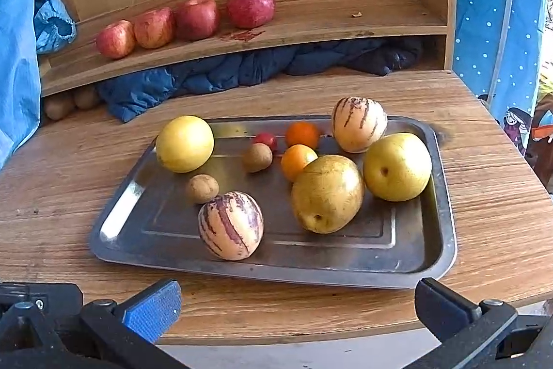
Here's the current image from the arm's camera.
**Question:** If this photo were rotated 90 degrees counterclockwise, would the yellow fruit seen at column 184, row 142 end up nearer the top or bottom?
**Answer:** Bottom.

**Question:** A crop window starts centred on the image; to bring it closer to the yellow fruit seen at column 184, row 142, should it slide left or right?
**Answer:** Left.

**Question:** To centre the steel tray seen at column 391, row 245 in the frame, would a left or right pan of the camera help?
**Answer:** Right.

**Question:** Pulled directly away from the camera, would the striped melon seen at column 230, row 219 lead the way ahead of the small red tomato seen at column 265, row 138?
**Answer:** No.

